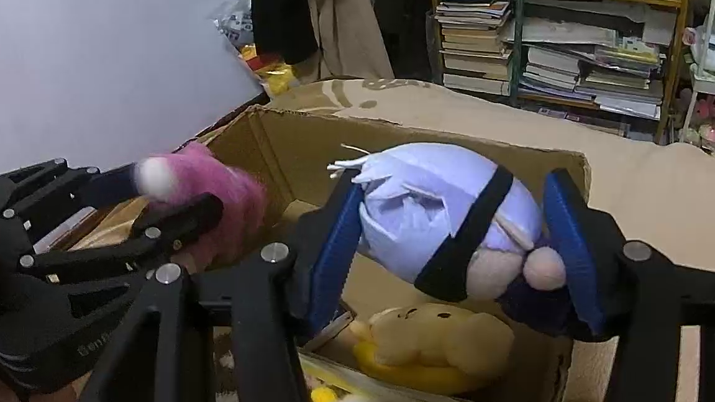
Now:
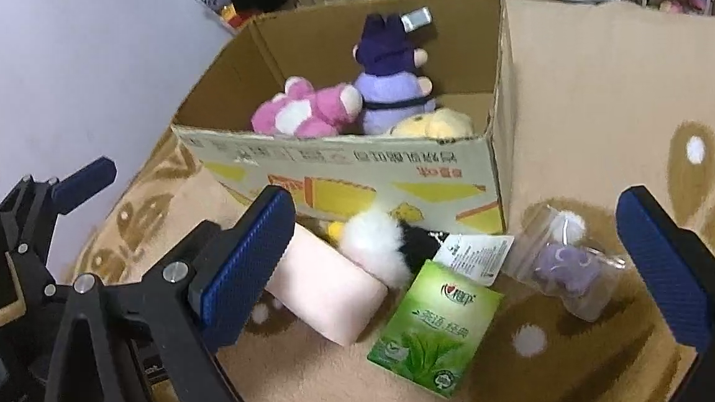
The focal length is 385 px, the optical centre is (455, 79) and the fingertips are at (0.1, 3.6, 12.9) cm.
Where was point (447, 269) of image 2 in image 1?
out of view
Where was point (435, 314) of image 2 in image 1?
out of view
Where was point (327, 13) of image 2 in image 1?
[348, 129]
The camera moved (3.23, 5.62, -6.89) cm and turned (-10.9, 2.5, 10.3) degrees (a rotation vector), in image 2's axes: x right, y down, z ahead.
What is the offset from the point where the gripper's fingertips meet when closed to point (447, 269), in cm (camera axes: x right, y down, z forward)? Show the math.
In image 1: out of view, so can't triangulate
Depth by eye ≈ 21.2 cm
Right of the camera ≈ -0.5 cm
Down from the camera ≈ 11.5 cm
Offset = (right, down, depth) − fingertips = (-0.5, 11.5, 21.2) − (0.1, 3.6, 12.9) = (-0.6, 7.9, 8.3) cm
Would closing now pinch that exact spot? no
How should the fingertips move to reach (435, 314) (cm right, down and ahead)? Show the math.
In image 1: out of view, so can't triangulate
Depth by eye ≈ 19.0 cm
Right of the camera ≈ -1.1 cm
Down from the camera ≈ 13.5 cm
Offset = (right, down, depth) − fingertips = (-1.1, 13.5, 19.0) − (0.1, 3.6, 12.9) = (-1.2, 9.9, 6.1) cm
Would closing now pinch that exact spot? no
